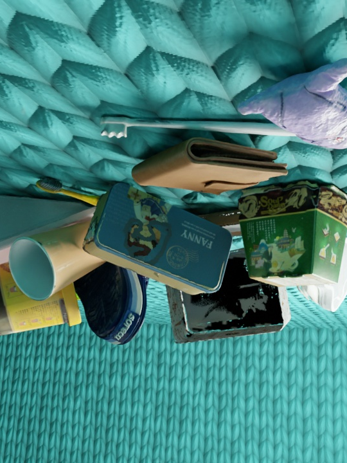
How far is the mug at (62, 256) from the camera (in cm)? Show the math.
Edges: (22, 291), (104, 260)
Actual size ≈ 10.9 cm
Size in pixels = √((104 − 22)² + (291 − 260)²) = 88 px
Focal length ≈ 590 px
Distance from the camera = focal length × actual size ÷ size in pixels = 590 × 10.9 ÷ 88 = 73.1 cm
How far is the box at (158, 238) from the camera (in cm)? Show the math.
Edges: (93, 213), (226, 266)
Actual size ≈ 17.5 cm
Size in pixels = √((226 − 93)² + (266 − 213)²) = 143 px
Distance from the camera = focal length × actual size ÷ size in pixels = 590 × 17.5 ÷ 143 = 72.2 cm
